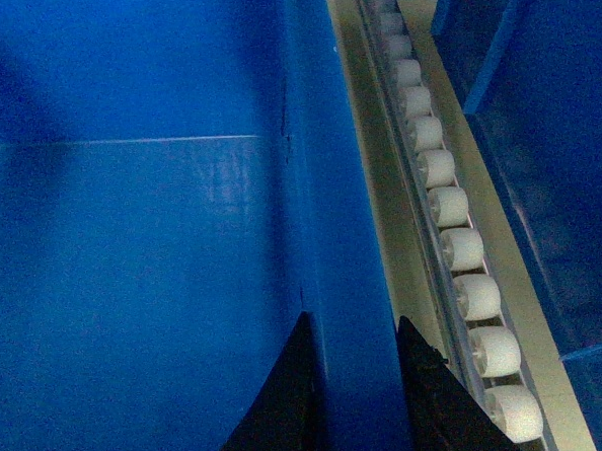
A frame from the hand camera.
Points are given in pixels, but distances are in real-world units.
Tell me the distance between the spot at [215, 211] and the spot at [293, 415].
Around 0.219 metres
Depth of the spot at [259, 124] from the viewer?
Around 0.289 metres
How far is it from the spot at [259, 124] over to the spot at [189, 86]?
Around 0.058 metres
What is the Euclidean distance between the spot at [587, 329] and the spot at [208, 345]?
Around 0.230 metres
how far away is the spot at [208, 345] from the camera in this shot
Around 0.235 metres
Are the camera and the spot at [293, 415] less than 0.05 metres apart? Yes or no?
No
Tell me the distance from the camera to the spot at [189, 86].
Around 0.248 metres
